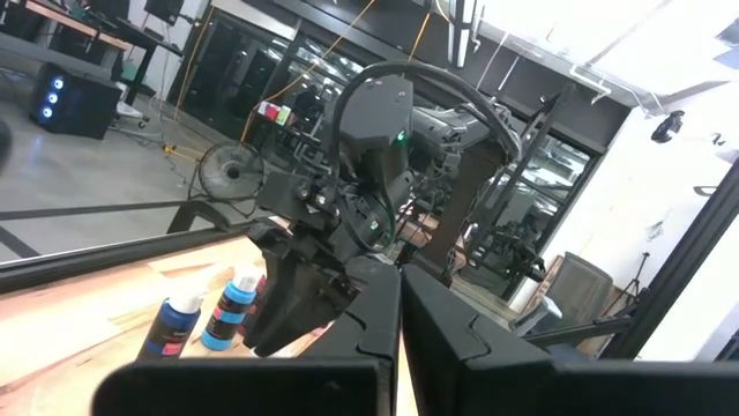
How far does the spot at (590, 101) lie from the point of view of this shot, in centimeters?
352.8
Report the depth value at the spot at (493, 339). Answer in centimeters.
6.4
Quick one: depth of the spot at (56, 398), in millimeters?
283
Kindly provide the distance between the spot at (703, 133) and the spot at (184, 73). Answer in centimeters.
517.8
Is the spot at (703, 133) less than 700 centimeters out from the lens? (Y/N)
Y
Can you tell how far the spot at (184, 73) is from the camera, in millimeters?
4225
